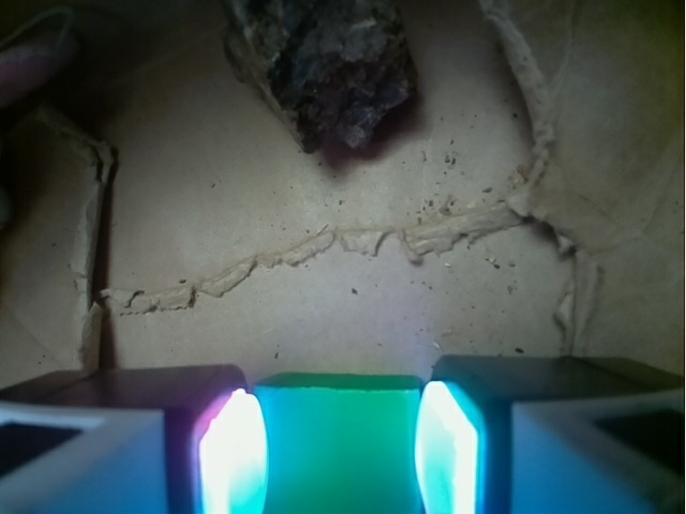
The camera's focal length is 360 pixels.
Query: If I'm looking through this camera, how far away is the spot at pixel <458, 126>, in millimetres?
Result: 66 mm
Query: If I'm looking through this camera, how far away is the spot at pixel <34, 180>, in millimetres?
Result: 97 mm
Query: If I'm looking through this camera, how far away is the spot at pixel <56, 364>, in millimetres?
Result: 87 mm
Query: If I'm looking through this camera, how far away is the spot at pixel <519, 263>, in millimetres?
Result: 60 mm
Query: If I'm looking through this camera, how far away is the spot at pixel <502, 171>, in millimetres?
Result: 63 mm
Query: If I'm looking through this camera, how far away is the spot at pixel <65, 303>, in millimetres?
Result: 87 mm
